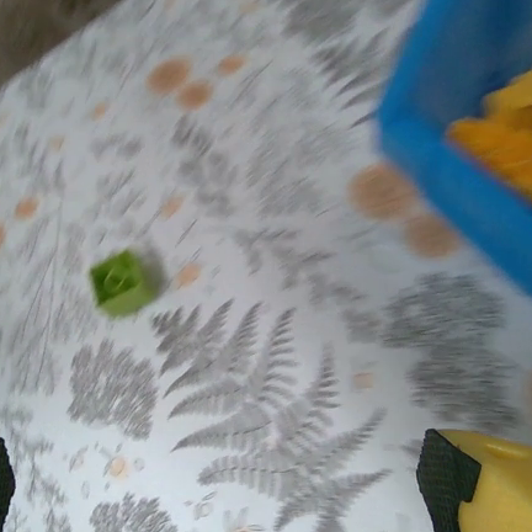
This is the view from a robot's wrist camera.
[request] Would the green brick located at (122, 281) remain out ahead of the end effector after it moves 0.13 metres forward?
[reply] yes
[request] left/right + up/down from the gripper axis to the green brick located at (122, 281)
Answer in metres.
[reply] Go 0.053 metres to the left and 0.059 metres down.
